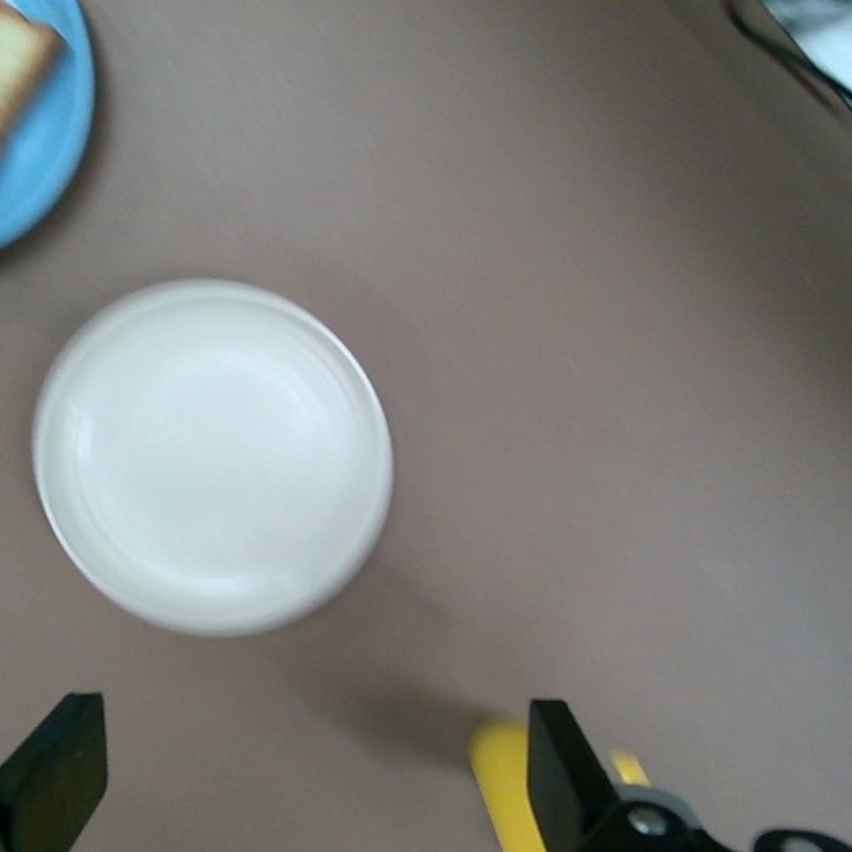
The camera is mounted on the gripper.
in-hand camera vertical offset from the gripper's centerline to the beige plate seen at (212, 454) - Up 3 cm
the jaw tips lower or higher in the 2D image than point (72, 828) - Higher
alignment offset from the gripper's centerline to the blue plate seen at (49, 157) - Left 16 cm, up 19 cm
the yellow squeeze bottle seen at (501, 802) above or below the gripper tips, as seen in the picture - Below
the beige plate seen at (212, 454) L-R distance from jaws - Left 8 cm
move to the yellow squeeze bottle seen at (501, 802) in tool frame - Right 9 cm, down 18 cm, forward 25 cm
